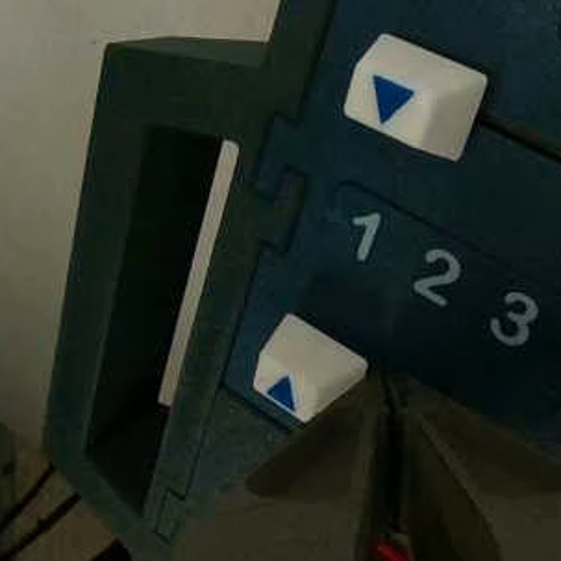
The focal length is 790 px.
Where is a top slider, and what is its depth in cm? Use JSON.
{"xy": [417, 99], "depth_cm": 11.0}
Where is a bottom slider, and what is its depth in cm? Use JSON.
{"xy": [310, 367], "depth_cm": 14.1}
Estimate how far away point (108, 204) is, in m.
0.17
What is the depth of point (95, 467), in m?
0.20
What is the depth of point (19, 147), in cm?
30.7
